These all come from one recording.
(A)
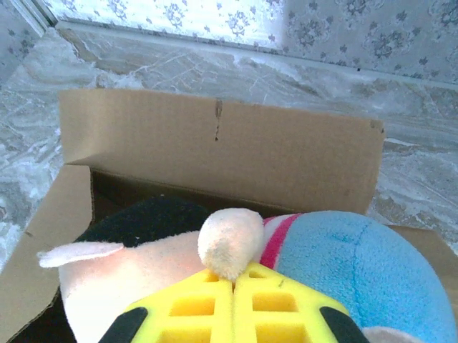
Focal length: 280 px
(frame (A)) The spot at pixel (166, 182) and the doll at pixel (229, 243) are 5.3 in apart.
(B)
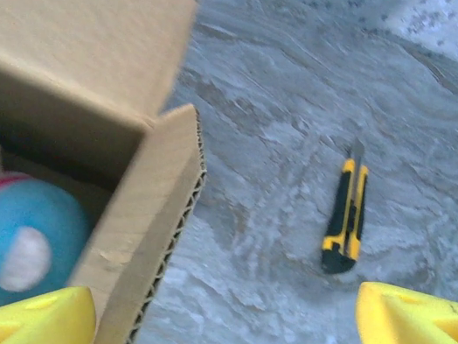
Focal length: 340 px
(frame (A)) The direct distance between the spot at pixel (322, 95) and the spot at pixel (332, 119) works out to 11.1 in.
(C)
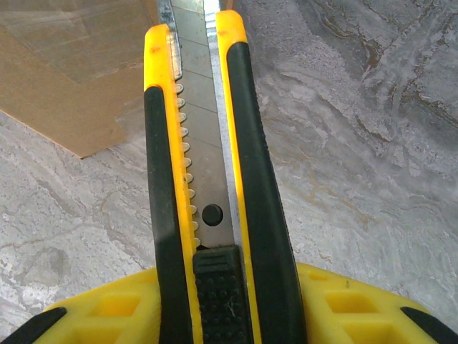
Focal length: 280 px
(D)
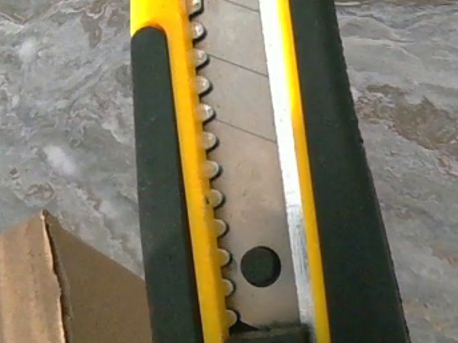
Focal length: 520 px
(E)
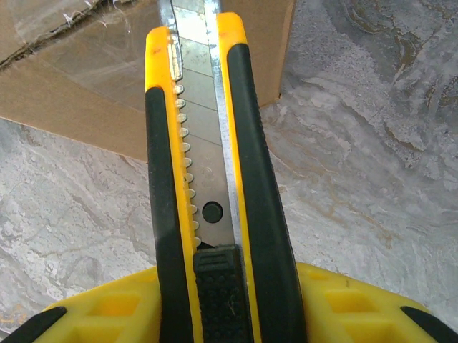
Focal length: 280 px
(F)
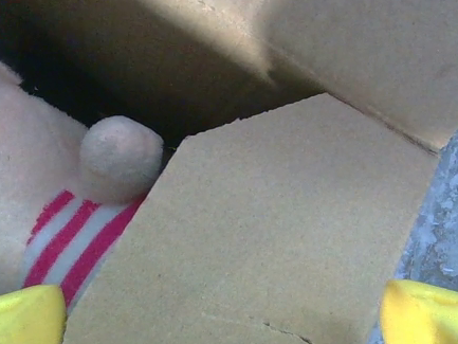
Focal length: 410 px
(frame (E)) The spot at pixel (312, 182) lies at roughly 9.5 in from the camera.
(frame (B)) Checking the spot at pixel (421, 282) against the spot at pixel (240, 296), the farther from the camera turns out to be the spot at pixel (421, 282).
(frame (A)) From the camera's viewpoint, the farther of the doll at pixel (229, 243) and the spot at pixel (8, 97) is the spot at pixel (8, 97).
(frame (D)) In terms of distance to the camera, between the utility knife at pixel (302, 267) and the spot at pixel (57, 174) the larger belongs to the spot at pixel (57, 174).
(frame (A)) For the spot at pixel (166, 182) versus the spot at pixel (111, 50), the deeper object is the spot at pixel (111, 50).
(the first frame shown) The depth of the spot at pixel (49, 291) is 6.5 in.
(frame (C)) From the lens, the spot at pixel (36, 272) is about 8.5 in away.
